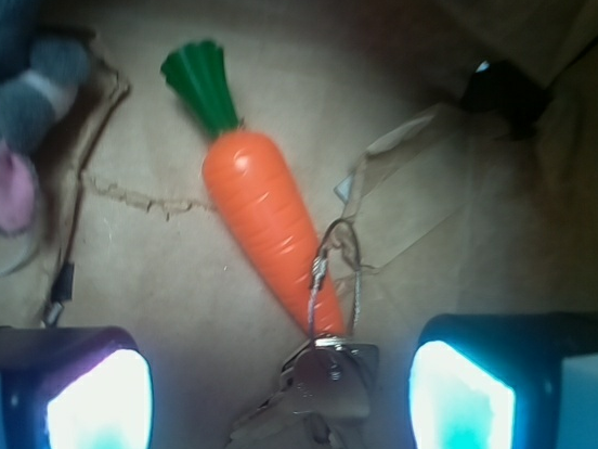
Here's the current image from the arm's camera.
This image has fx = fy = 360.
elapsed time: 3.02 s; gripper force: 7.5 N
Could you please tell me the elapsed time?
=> The elapsed time is 3.02 s.
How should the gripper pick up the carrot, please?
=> Grip it gently around the middle of its body, taking care not to snag the wire loop near its tip.
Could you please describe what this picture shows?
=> An orange toy carrot with a green top lies on a torn brown paper or cardboard surface, with a wire loop and metal pieces at its tip, part of a plush item at the left, and two brightly lit gripper fingers at the bottom.
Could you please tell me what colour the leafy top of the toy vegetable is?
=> Dark green
At what distance from the camera does point x=299, y=8 appear in centimetres?
=> 13.6 cm.
